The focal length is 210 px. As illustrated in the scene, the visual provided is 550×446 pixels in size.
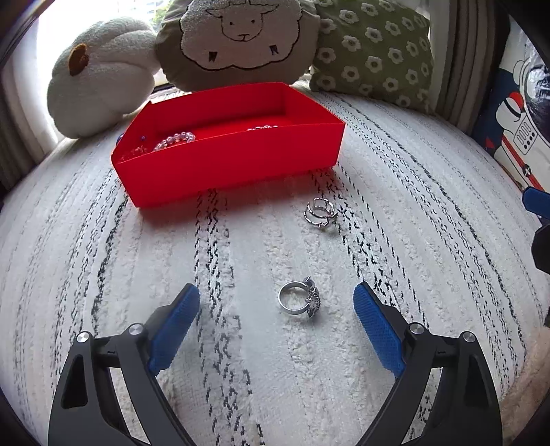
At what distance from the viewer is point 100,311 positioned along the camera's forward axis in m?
0.105

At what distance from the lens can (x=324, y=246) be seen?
14.6cm

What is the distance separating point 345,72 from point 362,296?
0.494m

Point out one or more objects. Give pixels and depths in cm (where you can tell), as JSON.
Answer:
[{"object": "astronaut print cushion", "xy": [515, 120]}, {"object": "red tray", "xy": [227, 161], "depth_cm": 15.9}, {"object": "stone", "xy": [299, 302], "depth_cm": 12.0}]

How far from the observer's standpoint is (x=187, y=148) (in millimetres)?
138

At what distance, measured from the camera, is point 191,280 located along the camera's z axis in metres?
0.127

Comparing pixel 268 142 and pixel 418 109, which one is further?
pixel 418 109

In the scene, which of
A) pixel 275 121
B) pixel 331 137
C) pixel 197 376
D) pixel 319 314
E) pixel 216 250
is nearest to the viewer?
pixel 197 376

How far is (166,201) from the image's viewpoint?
6.66 inches

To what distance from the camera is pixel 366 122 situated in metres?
0.301

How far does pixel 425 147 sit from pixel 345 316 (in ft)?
1.053

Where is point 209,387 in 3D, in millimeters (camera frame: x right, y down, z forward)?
(-35, 86, 86)

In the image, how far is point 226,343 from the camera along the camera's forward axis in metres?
0.103

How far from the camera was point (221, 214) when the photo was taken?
163 mm

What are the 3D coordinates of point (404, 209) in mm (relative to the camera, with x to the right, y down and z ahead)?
(123, -18, 172)

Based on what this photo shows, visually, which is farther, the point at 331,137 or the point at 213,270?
the point at 331,137

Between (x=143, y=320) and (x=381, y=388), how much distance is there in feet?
0.493
